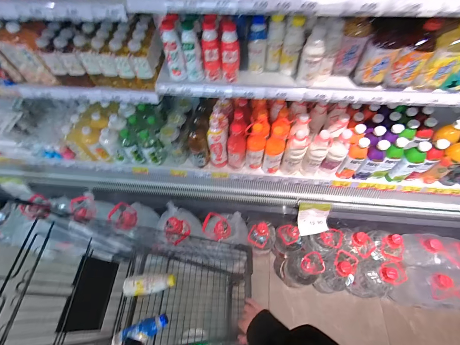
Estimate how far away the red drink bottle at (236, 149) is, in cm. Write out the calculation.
Edges: (236, 123), (236, 169)
True span: about 22.5 cm
Span in pixels = 169 - 123 = 46 px
Focal length: about 230 px
Distance from the camera = focal length * true span / span in pixels = 230 * 22.5 / 46 = 112.5 cm
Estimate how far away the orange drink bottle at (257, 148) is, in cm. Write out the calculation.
Edges: (260, 122), (250, 169)
True span: about 23.0 cm
Span in pixels = sqrt((260 - 250)^2 + (169 - 122)^2) = 48 px
Distance from the camera = focal length * true span / span in pixels = 230 * 23.0 / 48 = 110.2 cm
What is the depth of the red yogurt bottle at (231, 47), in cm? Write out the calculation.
Edges: (228, 19), (231, 82)
True span: about 22.2 cm
Span in pixels = sqrt((231 - 228)^2 + (82 - 19)^2) = 63 px
Distance from the camera = focal length * true span / span in pixels = 230 * 22.2 / 63 = 81.0 cm
